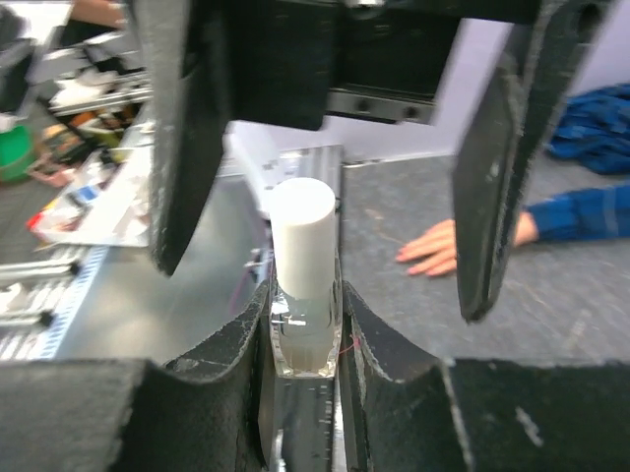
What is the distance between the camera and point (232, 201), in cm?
The depth is 78.8 centimetres.
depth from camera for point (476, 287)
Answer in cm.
10.3 centimetres, roughly.
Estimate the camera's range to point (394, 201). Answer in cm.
Point (394, 201) sits about 70.0 centimetres away.
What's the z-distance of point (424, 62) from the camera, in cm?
Roughly 14.2 centimetres from the viewpoint.
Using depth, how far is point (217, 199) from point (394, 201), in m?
Roughly 0.363 metres.
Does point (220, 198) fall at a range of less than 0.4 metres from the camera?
no
